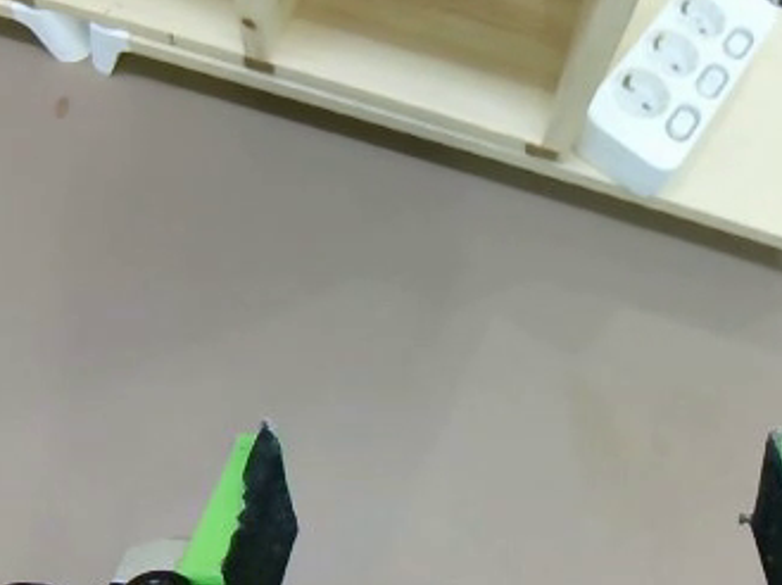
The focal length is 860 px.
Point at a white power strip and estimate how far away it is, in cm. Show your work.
Position in the image: (654, 110)
Edges: (638, 41), (723, 102)
Span in pixels = sqrt((723 - 638)^2 + (102 - 41)^2) = 105 px
Real span: about 7.0 cm
Distance = focal length * real span / span in pixels = 860 * 7.0 / 105 = 57.3 cm
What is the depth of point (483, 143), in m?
0.548
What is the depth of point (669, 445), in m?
0.538
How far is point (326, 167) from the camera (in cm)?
58.3
